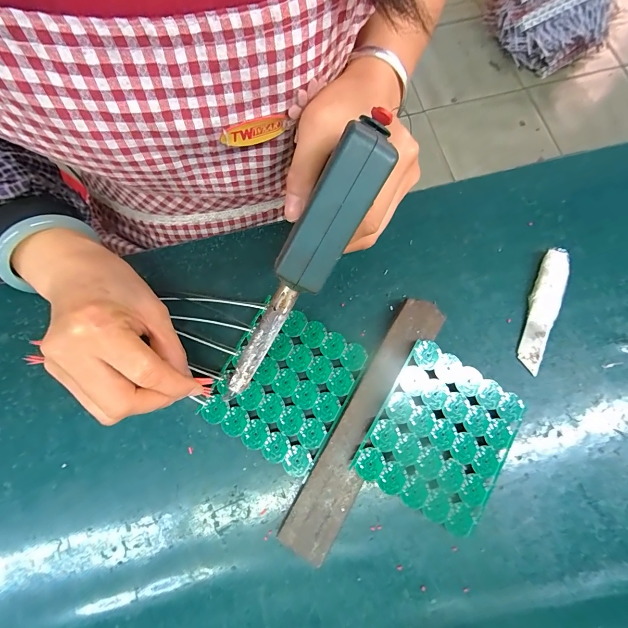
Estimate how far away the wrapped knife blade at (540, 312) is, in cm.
26.0
